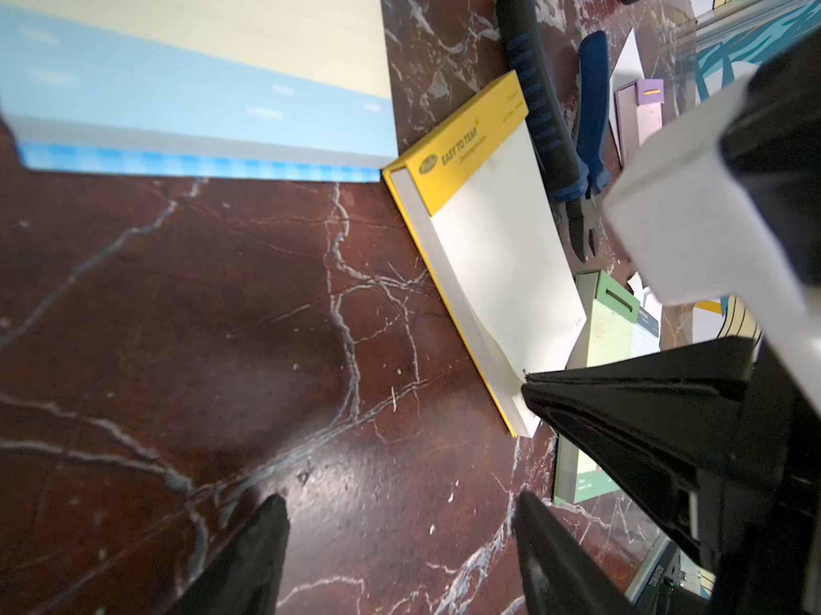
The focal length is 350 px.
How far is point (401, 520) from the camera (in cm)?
14.0
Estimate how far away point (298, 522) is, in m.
0.110
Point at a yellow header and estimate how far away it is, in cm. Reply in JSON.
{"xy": [447, 156], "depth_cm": 13.5}
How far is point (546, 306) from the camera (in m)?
0.192
